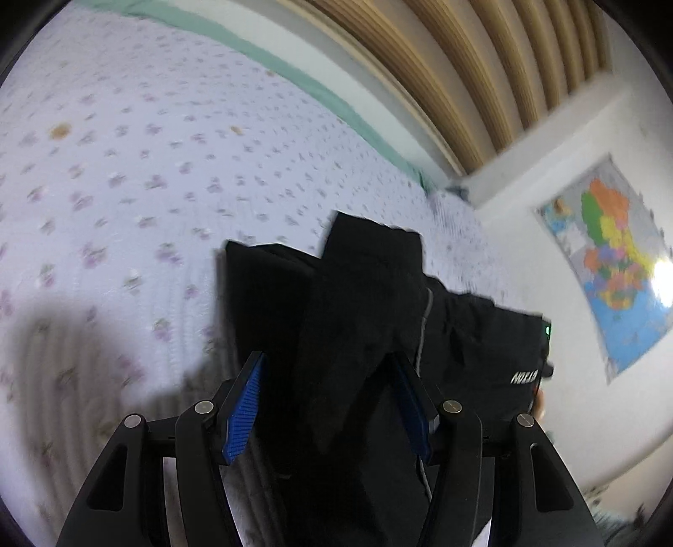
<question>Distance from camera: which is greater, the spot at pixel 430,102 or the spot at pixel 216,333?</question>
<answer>The spot at pixel 430,102</answer>
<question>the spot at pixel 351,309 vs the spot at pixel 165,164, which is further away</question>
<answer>The spot at pixel 165,164</answer>
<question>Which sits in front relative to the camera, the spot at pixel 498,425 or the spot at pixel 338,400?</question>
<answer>The spot at pixel 498,425</answer>
